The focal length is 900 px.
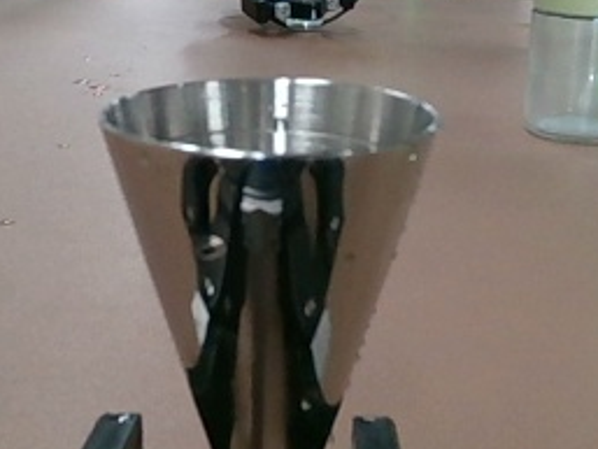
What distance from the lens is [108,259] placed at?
1.240 feet

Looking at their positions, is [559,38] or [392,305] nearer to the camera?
[392,305]

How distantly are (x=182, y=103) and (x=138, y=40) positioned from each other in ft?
2.785

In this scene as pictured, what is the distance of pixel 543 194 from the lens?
0.484m

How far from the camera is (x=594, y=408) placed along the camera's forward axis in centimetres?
28.1

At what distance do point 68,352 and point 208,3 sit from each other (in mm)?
1120

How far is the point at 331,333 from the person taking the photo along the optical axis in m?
0.120

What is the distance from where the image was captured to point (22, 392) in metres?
0.278

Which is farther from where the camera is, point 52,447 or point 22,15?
point 22,15

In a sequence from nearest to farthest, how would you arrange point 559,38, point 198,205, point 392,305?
1. point 198,205
2. point 392,305
3. point 559,38

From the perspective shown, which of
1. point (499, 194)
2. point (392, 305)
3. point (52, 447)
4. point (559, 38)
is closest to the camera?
point (52, 447)

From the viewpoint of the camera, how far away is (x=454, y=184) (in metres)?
0.498

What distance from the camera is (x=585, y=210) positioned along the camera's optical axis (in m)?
0.460

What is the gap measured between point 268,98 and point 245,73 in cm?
65.9

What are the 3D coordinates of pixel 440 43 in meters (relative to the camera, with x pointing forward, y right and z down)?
(1.018, 0.163, -0.209)

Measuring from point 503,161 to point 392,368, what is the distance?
0.274 meters

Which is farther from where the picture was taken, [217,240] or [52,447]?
[52,447]

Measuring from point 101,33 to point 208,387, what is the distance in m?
0.942

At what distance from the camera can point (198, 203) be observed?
10.8cm

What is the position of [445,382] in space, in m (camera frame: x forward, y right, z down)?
(0.293, 0.047, 0.049)

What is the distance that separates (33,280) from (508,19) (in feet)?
3.467

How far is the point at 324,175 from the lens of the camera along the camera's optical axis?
0.348ft

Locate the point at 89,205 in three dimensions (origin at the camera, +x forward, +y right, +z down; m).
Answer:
(0.442, -0.102, -0.010)
